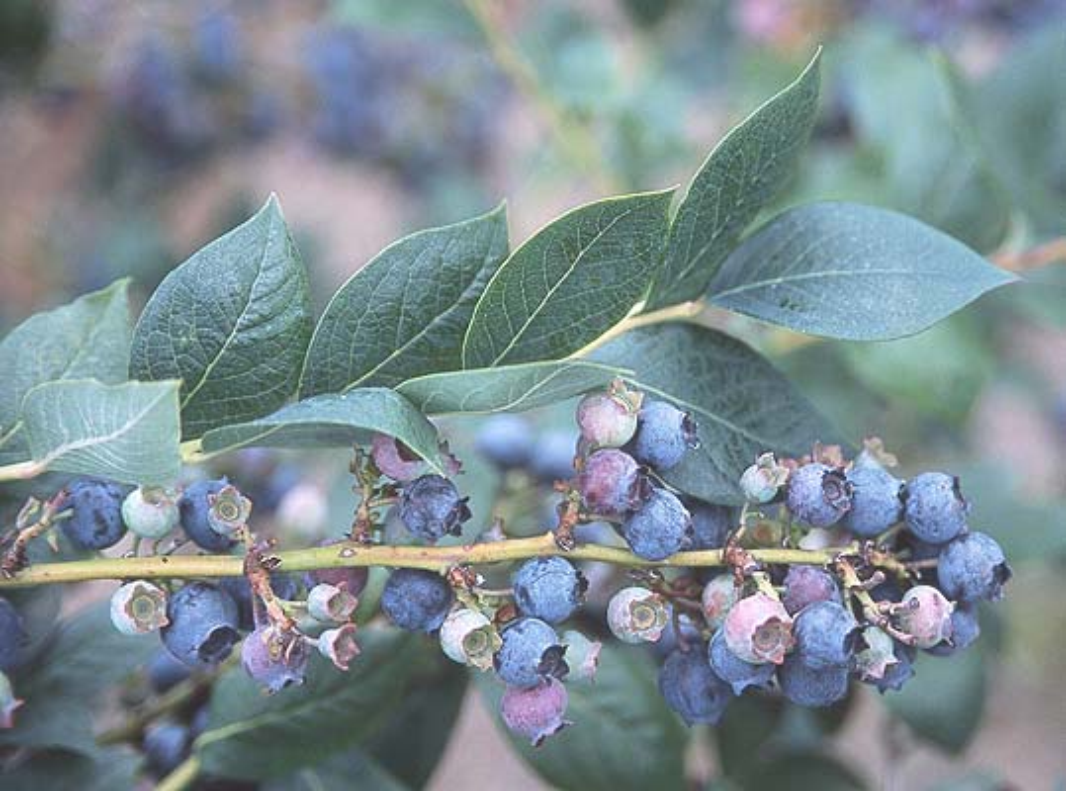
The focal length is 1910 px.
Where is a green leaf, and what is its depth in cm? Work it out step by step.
Location: (851, 271)
Edges: (716, 275), (1013, 275)
Apparent span = 1013 − 716 = 297 px
Physical span ≈ 5.1 cm
Distance from the camera = focal length × physical span / apparent span = 1910 × 5.1 / 297 = 32.8 cm
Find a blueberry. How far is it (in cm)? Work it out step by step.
Location: (200, 625)
Edges: (196, 667), (204, 582)
Apparent span = √((204 − 196)² + (667 − 582)²) = 85 px
Physical span ≈ 1.3 cm
Distance from the camera = focal length × physical span / apparent span = 1910 × 1.3 / 85 = 29.2 cm
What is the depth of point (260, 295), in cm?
30.3
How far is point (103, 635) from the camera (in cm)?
35.7
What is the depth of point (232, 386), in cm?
31.0
